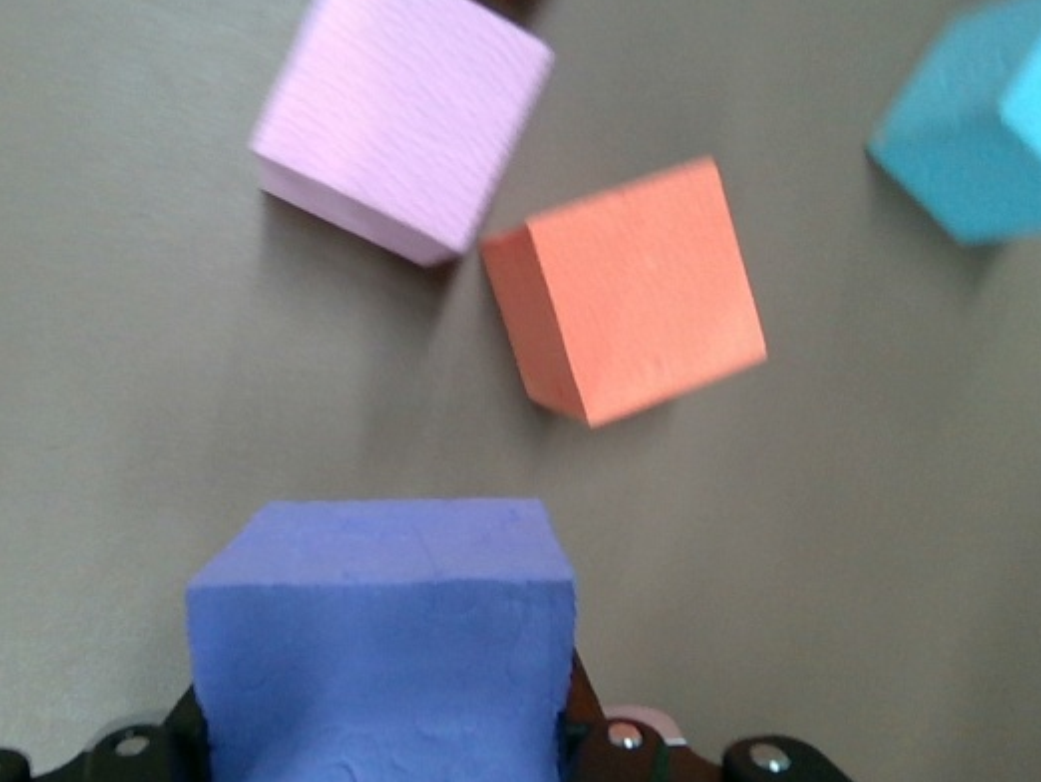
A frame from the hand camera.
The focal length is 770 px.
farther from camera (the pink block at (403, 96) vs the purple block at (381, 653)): pink block
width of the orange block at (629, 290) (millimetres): 80
